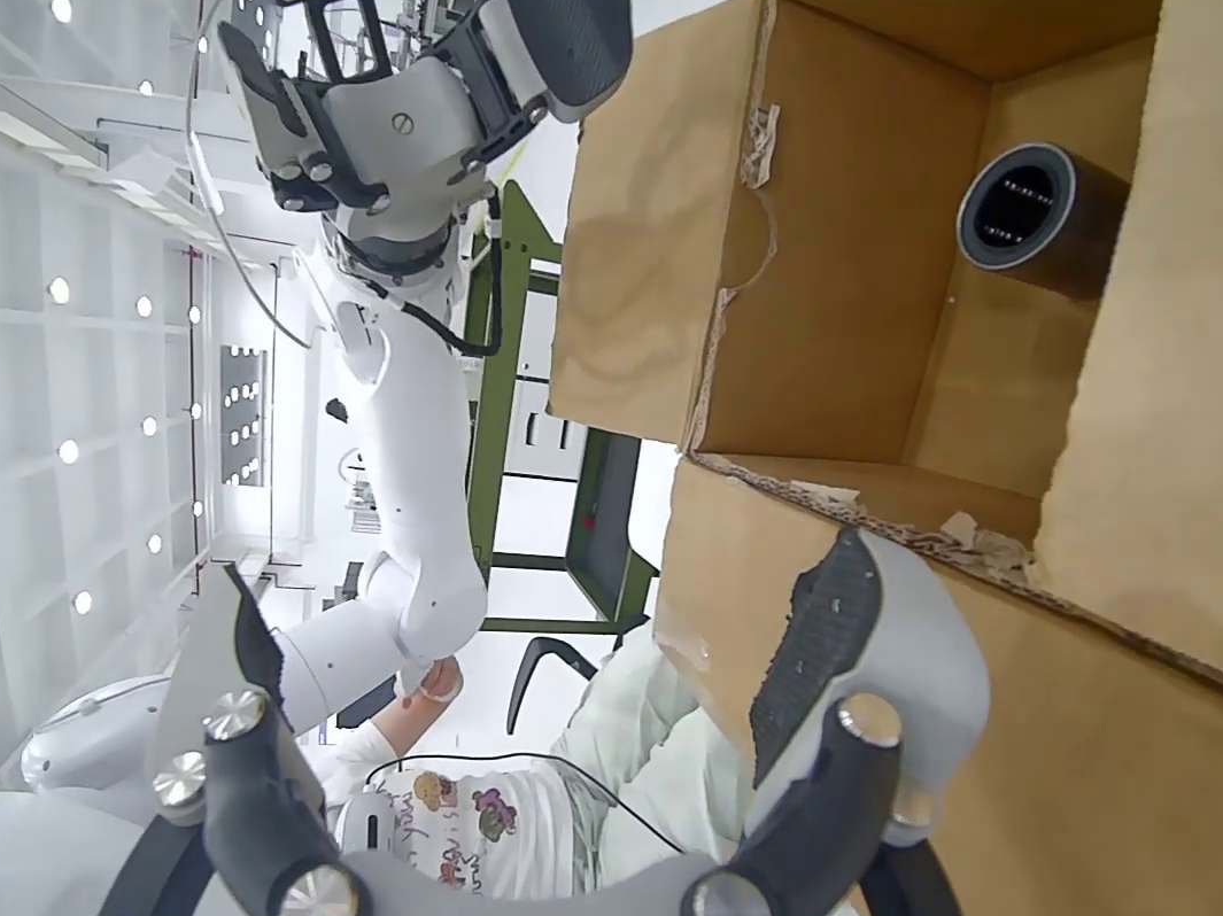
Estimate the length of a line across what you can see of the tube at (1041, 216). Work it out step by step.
Actual span ≈ 5.0 cm
Endpoints: (1021, 281), (1064, 148)
Span in pixels = √((1064 − 1021)² + (281 − 148)²) = 140 px
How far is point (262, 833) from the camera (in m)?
0.063
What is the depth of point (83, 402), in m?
4.943
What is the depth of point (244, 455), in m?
6.640
